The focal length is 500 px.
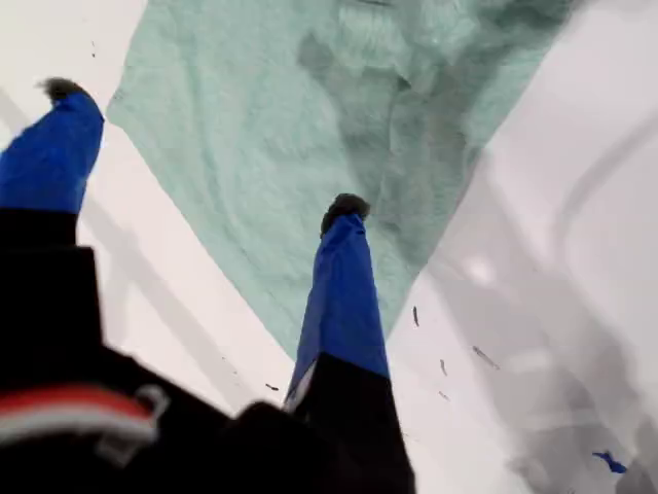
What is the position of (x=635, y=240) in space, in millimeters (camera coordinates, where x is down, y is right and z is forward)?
(-4, 140, 229)

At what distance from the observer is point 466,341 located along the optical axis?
28.2 cm

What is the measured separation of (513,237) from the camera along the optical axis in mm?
253

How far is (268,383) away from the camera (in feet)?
1.247

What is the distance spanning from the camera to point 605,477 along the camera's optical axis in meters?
0.269

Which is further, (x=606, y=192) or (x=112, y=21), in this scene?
(x=112, y=21)

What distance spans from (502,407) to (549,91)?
6.63 inches

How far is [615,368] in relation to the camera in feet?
0.823

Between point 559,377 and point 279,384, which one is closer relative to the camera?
point 559,377

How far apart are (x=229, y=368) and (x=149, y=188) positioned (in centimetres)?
15.0

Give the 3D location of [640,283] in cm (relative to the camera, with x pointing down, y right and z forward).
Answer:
(1.6, 14.5, 23.4)

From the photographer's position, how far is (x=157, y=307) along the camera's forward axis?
1.359 feet

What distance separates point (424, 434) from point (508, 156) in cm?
17.9

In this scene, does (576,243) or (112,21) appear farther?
(112,21)

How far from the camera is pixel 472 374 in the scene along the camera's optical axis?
286 mm

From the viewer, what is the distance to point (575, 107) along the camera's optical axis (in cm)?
22.3

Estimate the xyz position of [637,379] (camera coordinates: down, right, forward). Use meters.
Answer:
(0.064, 0.152, 0.248)

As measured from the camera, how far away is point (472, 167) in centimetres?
25.1

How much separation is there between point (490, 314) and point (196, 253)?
212 mm

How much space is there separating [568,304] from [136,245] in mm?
311

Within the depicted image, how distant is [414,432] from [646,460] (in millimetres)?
124
